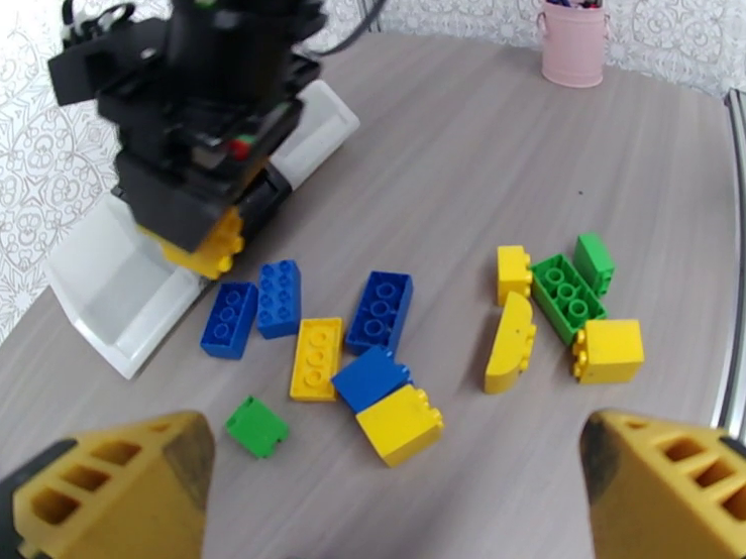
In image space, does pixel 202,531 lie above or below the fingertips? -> below
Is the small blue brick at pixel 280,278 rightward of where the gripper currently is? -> no
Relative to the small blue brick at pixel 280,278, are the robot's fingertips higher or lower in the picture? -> lower
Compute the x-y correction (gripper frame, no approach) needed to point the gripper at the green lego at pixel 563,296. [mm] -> right 130 mm, down 86 mm
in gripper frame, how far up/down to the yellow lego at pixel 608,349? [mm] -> down 83 mm
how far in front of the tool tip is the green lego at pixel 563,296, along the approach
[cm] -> 18.1 cm
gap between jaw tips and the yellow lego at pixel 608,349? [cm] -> 19.8 cm
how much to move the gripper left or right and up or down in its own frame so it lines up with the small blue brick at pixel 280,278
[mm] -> left 87 mm, down 100 mm
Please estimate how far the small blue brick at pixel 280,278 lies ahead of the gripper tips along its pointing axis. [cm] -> 22.9 cm
